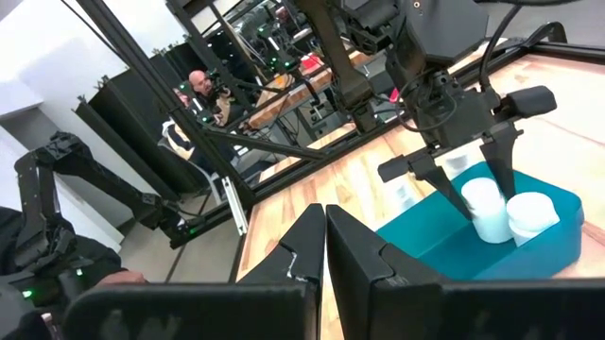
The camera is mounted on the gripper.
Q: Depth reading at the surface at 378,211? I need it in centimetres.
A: 51.9
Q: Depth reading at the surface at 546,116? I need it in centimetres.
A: 47.5
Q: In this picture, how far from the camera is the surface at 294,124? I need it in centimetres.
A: 238.9
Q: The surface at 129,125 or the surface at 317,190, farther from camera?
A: surface at 129,125
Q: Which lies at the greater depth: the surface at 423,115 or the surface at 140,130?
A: surface at 140,130
